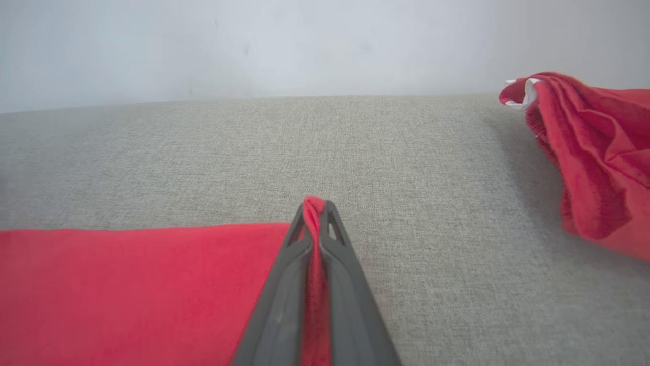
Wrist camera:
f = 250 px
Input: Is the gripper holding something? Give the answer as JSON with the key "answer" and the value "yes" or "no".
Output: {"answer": "yes"}
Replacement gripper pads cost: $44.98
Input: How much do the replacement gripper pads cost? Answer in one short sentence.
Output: The replacement gripper pads cost $44.98.
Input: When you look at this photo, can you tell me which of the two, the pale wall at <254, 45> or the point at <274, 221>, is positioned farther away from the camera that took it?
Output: The pale wall at <254, 45>
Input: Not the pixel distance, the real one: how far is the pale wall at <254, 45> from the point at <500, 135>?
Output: Approximately 0.349 meters
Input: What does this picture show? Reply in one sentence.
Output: A dark gripper pinches a piece of red fabric over a grey textured surface, with more red cloth bunched up on the right and a pale background behind.
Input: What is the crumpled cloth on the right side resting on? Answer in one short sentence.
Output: The crumpled cloth is resting on the grey textured surface.
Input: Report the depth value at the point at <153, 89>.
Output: Approximately 0.426 meters
